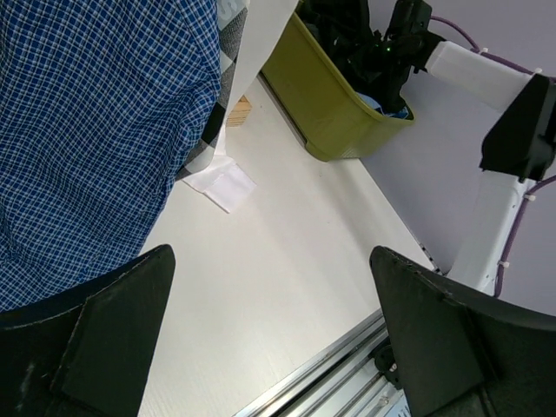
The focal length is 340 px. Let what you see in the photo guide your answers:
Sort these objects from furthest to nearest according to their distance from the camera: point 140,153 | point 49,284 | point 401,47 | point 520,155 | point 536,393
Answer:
point 401,47, point 520,155, point 49,284, point 140,153, point 536,393

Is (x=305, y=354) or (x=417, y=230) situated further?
(x=417, y=230)

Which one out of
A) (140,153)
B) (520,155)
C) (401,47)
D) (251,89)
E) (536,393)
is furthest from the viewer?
(251,89)

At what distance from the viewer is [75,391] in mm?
75

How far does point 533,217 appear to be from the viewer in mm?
704

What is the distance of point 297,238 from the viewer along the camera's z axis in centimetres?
60.9

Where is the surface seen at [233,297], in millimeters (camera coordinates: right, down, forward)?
(-65, 122, 480)

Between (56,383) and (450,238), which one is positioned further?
(450,238)

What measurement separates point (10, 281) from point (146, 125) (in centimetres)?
22.0

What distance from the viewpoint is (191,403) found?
38.0cm

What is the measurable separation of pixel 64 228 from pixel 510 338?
0.362 meters

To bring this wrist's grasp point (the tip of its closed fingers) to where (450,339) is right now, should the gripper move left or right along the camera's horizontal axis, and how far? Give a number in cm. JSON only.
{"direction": "right", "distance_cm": 4.5}

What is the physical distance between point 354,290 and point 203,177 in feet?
1.094

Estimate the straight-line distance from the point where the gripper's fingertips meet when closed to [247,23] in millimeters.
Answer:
209

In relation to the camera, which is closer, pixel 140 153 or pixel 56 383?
pixel 56 383

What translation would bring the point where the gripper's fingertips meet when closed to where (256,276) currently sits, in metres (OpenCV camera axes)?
(-0.033, 0.080, 0.370)

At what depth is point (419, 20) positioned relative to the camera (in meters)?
0.623

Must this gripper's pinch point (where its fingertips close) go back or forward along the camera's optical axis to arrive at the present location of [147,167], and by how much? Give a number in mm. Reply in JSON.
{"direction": "forward", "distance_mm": 141}

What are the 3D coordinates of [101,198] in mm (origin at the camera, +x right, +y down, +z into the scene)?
(-160, -12, 303)

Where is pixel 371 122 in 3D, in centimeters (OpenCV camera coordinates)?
(18.7, -18.0, 68.7)

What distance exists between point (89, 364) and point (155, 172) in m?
0.227

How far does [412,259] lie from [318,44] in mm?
507

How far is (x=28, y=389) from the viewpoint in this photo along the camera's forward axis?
0.208 ft

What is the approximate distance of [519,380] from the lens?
0.202 ft

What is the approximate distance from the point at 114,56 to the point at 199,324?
32.2 centimetres

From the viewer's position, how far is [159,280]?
12.9 centimetres

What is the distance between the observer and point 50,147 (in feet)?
0.909
